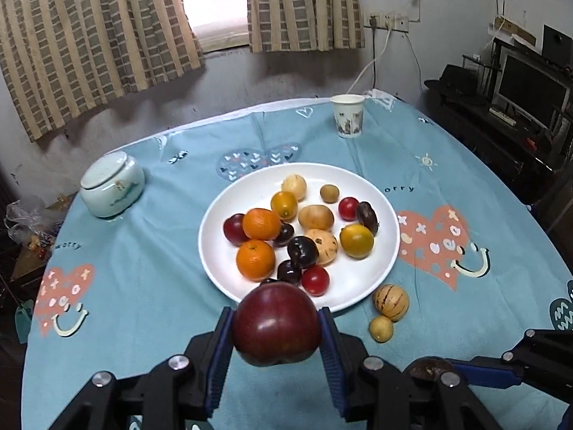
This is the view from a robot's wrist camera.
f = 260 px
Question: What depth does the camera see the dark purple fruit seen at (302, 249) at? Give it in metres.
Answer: about 0.270 metres

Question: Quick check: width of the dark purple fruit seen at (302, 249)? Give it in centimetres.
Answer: about 3.0 centimetres

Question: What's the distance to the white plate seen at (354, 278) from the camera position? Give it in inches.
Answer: about 11.6 inches

